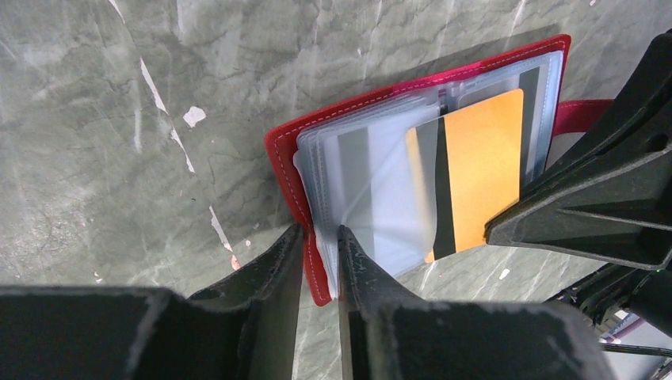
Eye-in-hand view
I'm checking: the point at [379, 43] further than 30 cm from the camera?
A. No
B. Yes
A
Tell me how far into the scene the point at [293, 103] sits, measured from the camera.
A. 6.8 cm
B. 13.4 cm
B
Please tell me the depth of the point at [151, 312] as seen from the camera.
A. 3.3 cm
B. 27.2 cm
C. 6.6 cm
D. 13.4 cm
A
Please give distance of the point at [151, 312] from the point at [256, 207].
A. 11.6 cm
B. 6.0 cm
A
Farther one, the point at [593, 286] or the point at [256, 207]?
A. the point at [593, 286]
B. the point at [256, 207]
A
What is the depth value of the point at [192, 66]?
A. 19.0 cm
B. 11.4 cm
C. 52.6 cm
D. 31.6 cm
B
